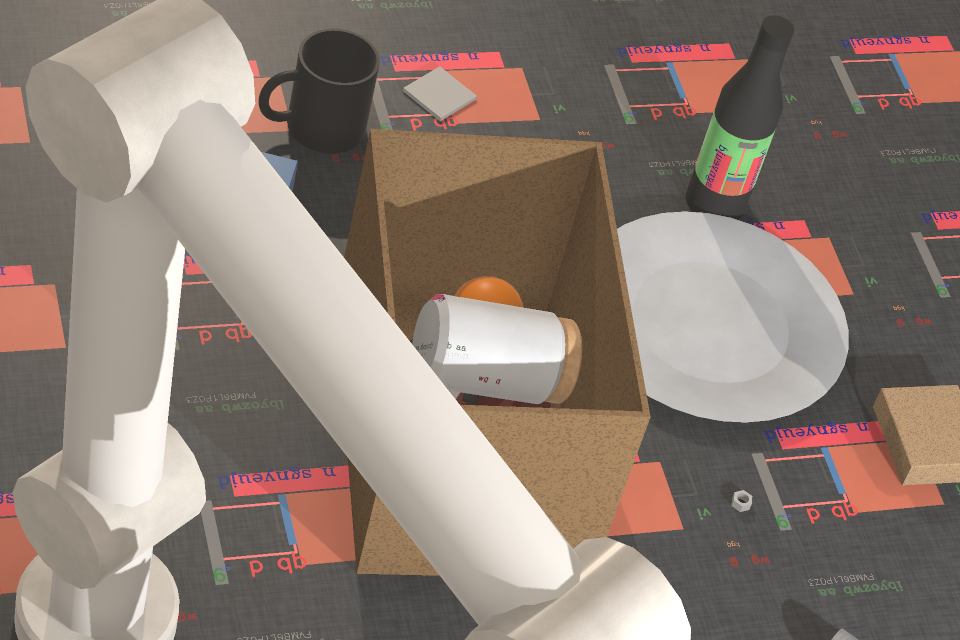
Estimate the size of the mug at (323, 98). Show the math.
Real span ≈ 11.5 cm
Edges: (294, 137), (367, 41)
Span in the image = √((367 - 294)² + (137 - 41)²) = 121 px
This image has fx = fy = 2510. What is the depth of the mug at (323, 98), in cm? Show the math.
Depth = focal length × real span / span in the image = 2510 × 11.5 / 121 = 238.6 cm
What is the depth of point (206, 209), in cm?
153.7
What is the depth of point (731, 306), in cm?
235.1
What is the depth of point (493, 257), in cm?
224.2
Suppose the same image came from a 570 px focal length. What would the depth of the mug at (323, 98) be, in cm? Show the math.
Depth = focal length × real span / span in the image = 570 × 11.5 / 121 = 54.2 cm
